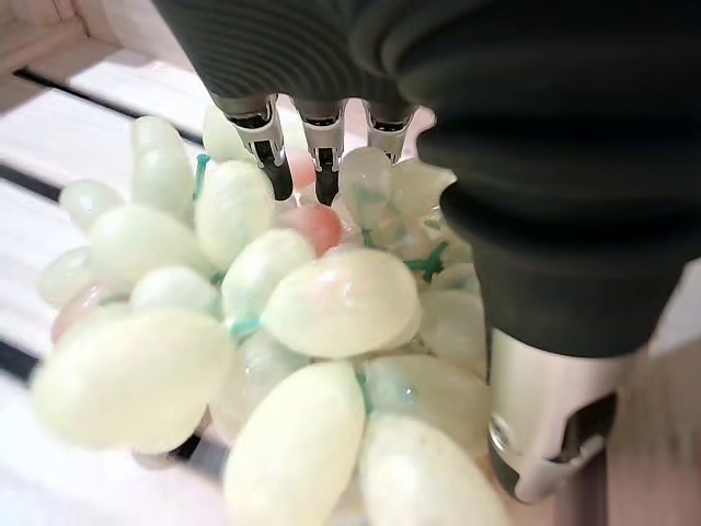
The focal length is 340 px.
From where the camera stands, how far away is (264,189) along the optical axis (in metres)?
0.12

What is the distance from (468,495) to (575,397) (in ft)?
0.10

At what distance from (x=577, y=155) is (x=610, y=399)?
0.05 m

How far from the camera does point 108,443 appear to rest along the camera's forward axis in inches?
3.08

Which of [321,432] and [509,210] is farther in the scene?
[321,432]

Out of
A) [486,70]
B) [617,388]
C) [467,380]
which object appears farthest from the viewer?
[467,380]

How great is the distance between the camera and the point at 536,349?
0.06 meters

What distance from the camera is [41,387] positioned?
0.07 m

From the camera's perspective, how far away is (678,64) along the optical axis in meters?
0.04

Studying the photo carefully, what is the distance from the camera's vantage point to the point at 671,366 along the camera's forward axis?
0.12m

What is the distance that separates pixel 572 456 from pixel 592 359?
0.086ft

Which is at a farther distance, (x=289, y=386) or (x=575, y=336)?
(x=289, y=386)

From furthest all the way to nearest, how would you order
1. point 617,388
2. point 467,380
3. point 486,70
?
point 467,380 → point 617,388 → point 486,70

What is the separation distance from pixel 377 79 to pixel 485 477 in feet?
0.30

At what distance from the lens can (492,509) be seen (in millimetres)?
72

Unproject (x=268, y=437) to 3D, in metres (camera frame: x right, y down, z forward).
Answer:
(-0.020, 0.034, 0.077)

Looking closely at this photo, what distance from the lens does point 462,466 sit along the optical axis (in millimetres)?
78

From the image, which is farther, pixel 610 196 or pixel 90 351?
pixel 90 351

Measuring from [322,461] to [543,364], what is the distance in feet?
0.17

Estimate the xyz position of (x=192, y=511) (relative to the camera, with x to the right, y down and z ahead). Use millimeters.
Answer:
(-52, 71, 108)

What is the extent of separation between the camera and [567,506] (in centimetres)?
9.1

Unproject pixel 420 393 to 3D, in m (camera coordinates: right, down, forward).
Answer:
(0.016, 0.028, 0.089)
